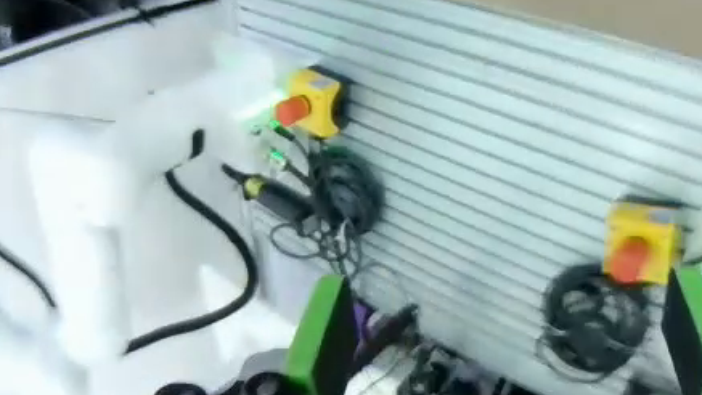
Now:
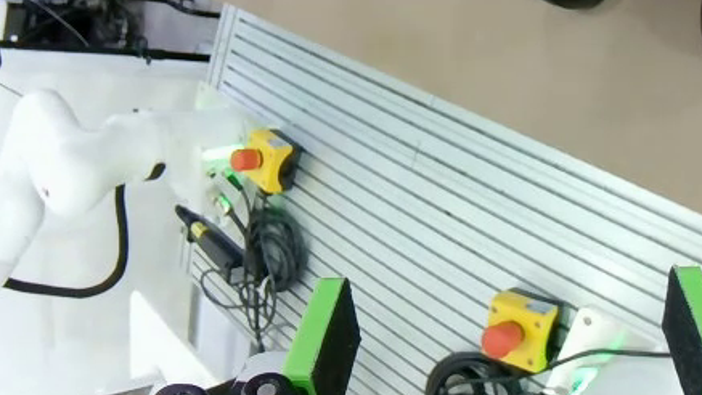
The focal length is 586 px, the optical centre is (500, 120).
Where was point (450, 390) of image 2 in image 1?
[570, 309]
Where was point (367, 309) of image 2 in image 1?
[462, 236]
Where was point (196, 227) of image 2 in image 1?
[252, 183]
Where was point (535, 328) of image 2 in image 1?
[661, 239]
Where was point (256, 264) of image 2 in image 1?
[328, 210]
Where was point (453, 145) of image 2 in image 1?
[531, 50]
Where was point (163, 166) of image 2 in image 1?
[201, 139]
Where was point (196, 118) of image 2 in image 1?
[223, 76]
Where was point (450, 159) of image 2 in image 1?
[530, 66]
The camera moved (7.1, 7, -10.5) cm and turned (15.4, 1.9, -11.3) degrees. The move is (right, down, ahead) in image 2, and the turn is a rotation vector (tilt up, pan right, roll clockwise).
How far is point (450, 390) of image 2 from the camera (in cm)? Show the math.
Match in image 1: (570, 309)
Lens distortion: too large to triangulate
Depth ≈ 74.0 cm
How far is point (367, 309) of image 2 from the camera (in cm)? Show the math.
Match in image 1: (462, 236)
Lens distortion: too large to triangulate
Depth ≈ 84.2 cm
